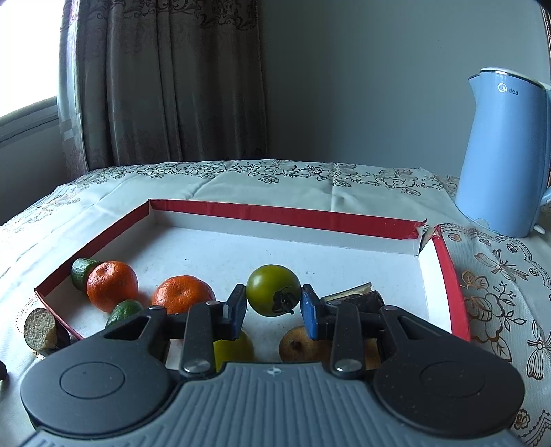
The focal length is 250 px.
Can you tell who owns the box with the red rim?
No, I can't tell from the photo who owns that box.

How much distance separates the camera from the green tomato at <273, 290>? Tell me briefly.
Somewhere near 0.129 meters.

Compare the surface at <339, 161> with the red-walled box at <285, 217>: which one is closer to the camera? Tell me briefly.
The red-walled box at <285, 217> is nearer the lens.

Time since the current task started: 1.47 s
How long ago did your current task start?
My current task started 1.47 s ago.

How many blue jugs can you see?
I can see one blue jug.

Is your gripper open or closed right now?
Closed around a round object

